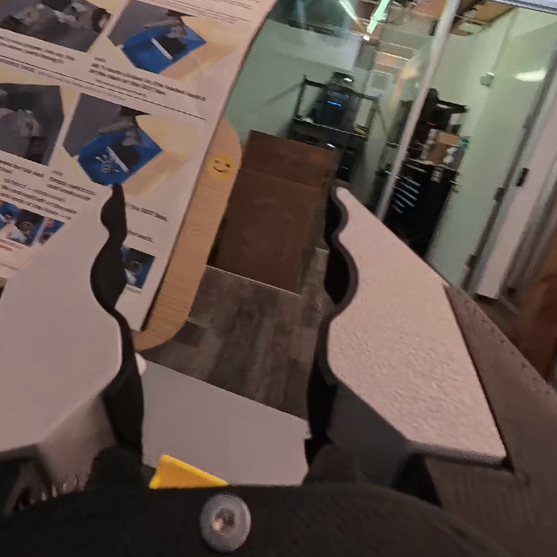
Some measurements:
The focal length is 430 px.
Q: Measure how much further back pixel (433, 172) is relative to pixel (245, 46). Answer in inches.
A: 174.2 in
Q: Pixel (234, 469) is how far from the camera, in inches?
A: 18.7 in
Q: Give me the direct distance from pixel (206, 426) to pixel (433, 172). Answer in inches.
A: 190.0 in
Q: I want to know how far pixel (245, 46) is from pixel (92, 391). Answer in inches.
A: 16.0 in
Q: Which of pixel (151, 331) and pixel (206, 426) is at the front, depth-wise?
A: pixel (151, 331)
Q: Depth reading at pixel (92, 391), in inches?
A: 2.7 in
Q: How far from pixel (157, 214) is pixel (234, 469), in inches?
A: 10.8 in
